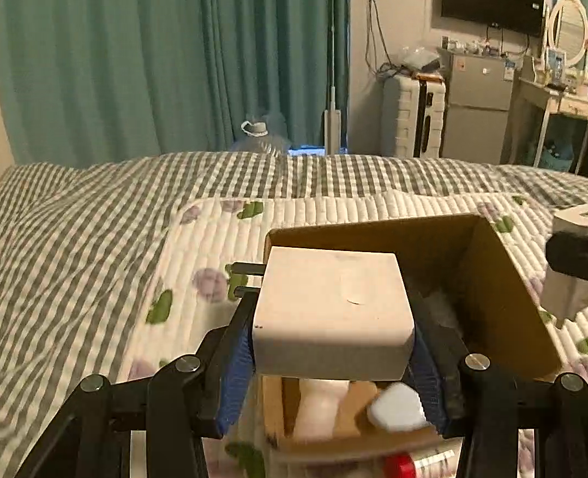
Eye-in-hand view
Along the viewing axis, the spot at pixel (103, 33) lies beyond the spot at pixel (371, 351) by 82.3 cm.
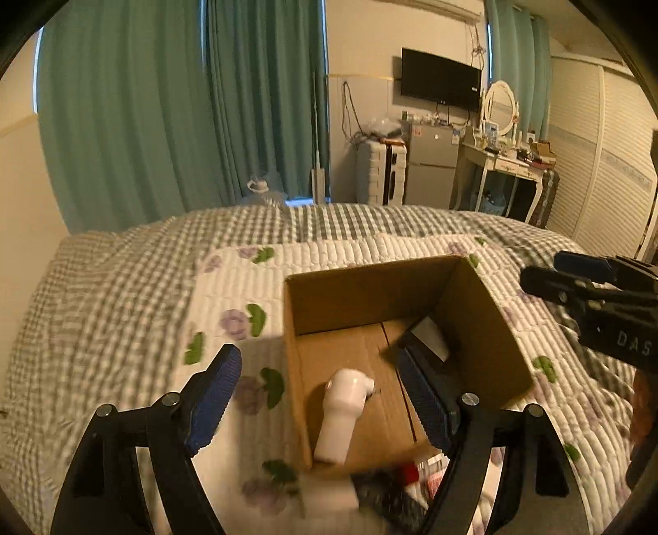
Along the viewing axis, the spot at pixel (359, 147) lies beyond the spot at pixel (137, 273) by 135.1 cm.
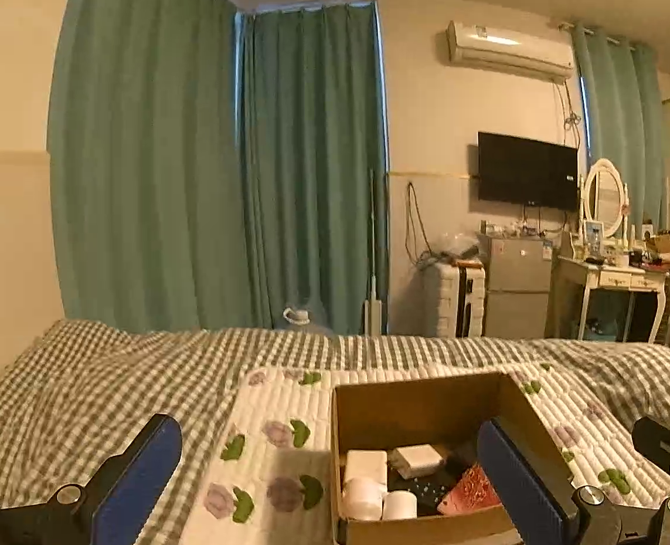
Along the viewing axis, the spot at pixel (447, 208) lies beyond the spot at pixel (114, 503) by 212.4 cm.
